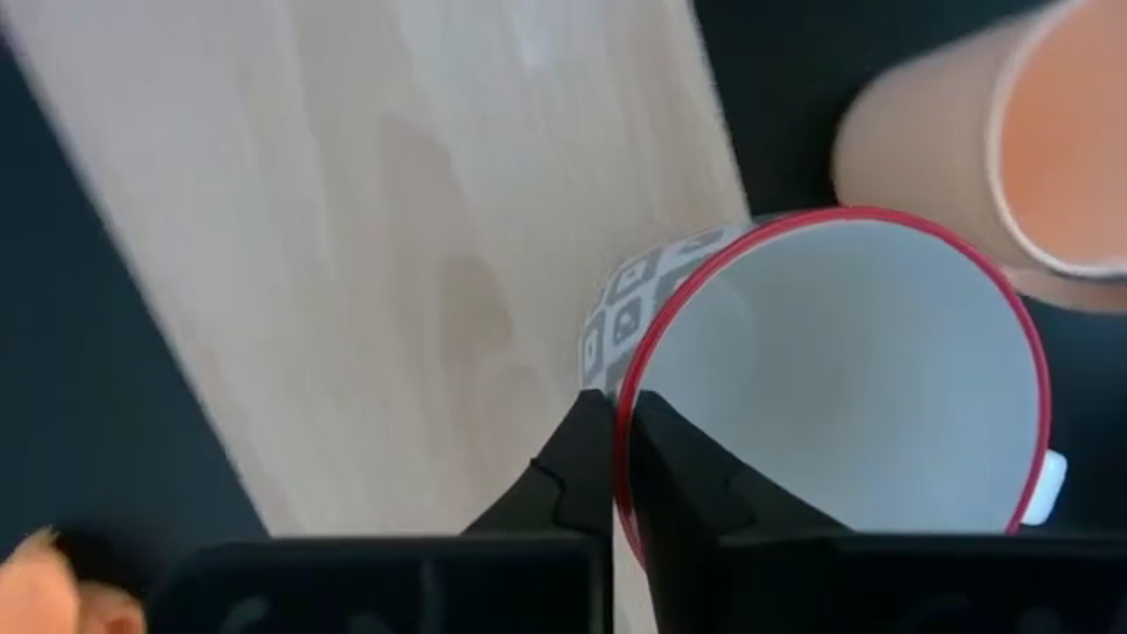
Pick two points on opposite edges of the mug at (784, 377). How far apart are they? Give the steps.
Physical size ≈ 8.7 cm
Endpoints: (596, 388), (1044, 363)
Size in pixels = sqrt((1044 - 596)^2 + (388 - 363)^2) = 449 px
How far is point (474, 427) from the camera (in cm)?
19.9
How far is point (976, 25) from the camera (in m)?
0.260
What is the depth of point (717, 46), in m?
0.240
